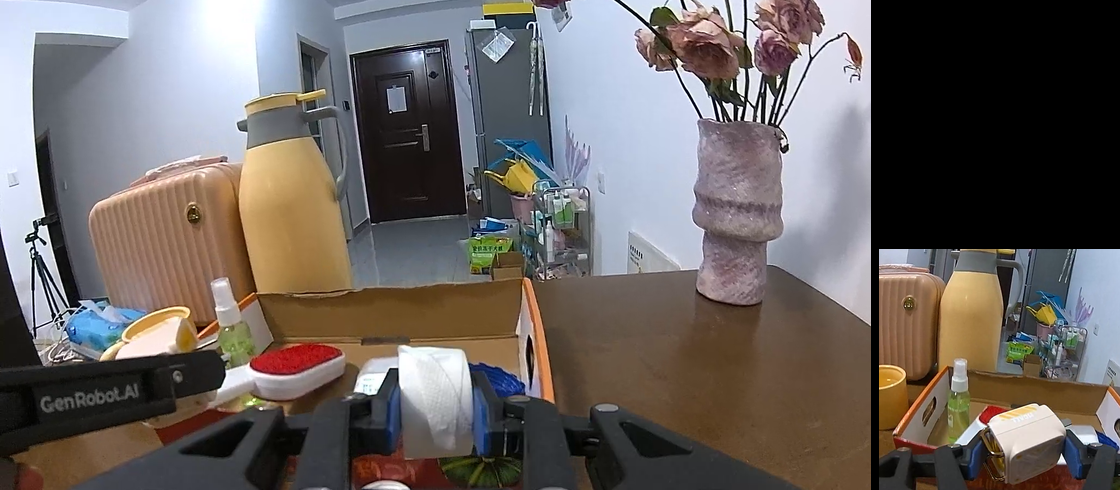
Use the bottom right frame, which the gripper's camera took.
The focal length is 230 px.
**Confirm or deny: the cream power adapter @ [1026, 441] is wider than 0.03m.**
yes

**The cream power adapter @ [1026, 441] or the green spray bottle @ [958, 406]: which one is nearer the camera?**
the cream power adapter

